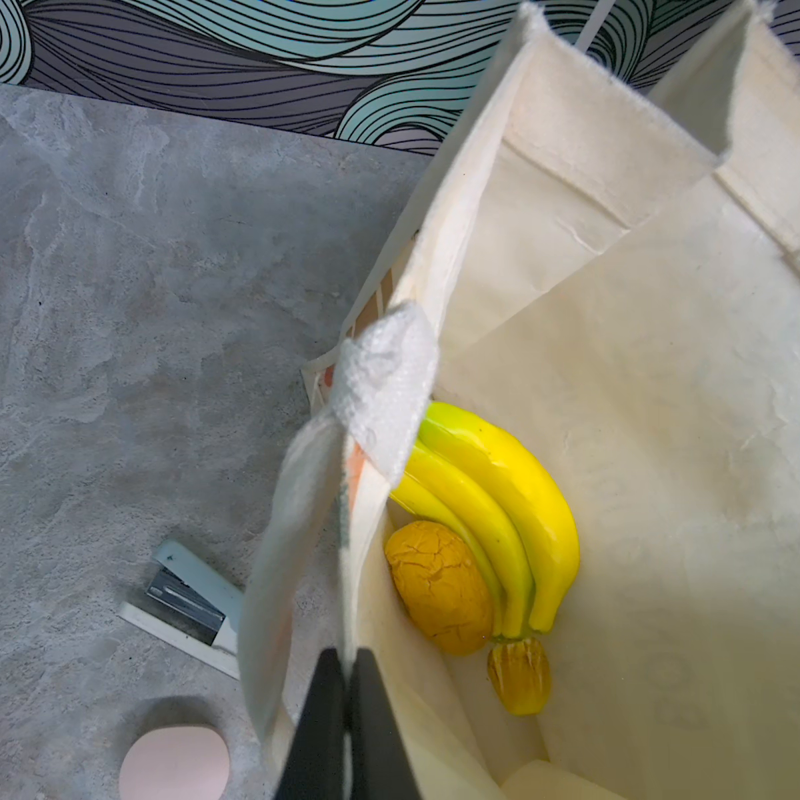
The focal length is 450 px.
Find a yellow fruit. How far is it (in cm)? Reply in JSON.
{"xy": [516, 659], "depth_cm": 29.7}
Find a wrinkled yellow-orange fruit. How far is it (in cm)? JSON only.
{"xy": [440, 585], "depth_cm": 30.0}
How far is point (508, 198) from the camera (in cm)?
16.0
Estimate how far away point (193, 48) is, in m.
0.471
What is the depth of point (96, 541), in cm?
31.0
